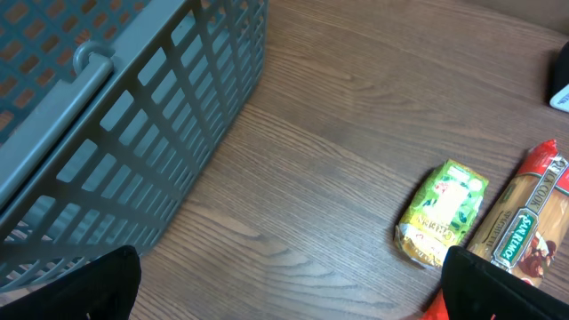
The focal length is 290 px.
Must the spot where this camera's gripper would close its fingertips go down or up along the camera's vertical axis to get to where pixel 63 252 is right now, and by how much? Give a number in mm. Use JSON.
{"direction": "down", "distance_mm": 27}

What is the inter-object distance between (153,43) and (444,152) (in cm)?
40.2

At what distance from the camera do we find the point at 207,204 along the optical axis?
0.388m

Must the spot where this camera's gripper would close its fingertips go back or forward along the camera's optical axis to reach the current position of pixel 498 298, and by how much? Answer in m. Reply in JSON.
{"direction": "back", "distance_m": 0.029}

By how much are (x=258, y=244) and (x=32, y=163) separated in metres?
0.277

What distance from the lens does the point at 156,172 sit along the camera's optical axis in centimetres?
25.5

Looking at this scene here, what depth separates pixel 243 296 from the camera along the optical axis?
1.143ft

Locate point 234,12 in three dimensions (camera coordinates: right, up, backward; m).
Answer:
(-0.044, 0.125, -0.242)

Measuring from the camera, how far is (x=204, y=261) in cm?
36.2

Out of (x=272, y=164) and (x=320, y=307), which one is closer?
(x=320, y=307)

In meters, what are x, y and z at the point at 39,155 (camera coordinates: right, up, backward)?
(-0.109, 0.003, -0.126)

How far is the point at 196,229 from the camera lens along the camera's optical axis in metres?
0.376

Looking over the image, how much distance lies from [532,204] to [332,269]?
0.256 m

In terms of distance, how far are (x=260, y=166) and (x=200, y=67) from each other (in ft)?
0.626

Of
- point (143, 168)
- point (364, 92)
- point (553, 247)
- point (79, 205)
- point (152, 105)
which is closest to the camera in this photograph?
point (79, 205)

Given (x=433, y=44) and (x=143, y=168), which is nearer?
(x=143, y=168)

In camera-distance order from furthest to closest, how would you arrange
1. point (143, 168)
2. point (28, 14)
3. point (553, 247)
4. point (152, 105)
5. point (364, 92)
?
point (364, 92)
point (553, 247)
point (28, 14)
point (143, 168)
point (152, 105)

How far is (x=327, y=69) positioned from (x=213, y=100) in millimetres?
239

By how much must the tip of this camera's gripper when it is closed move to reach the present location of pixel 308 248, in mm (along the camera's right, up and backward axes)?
(30, -78, -273)

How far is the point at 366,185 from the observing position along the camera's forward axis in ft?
1.307

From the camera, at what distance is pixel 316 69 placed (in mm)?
465

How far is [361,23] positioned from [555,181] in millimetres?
366

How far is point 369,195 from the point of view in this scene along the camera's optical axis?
39.3cm

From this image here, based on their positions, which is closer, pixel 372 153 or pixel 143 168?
pixel 143 168

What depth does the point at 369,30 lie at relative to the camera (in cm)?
49.6

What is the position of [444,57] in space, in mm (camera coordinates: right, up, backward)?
(264, 173, -477)

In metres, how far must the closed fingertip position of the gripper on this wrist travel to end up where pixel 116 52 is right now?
0.138
